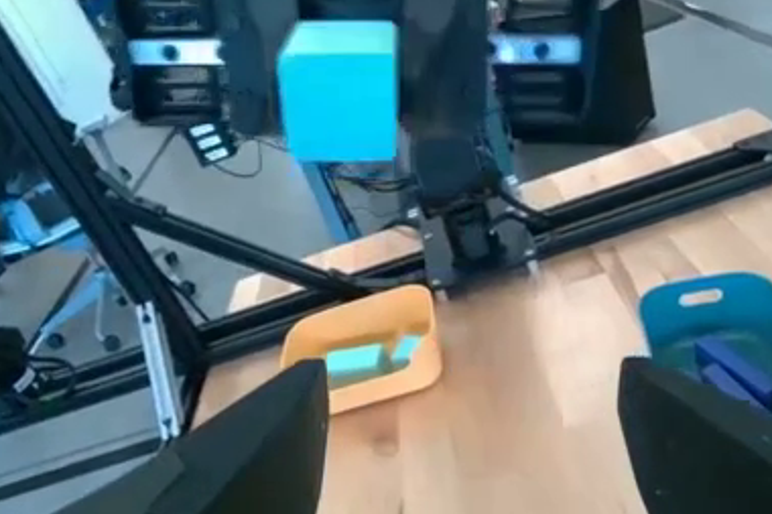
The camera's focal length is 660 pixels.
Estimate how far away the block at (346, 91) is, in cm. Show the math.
Real size ≈ 3.2 cm
Edge pixels: (281, 91), (397, 91)
Apparent size = 397 − 281 = 116 px
Distance = focal length × real size / apparent size = 660 × 3.2 / 116 = 18.2 cm
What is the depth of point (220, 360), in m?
0.78
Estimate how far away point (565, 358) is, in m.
0.60
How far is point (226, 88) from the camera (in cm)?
27.0
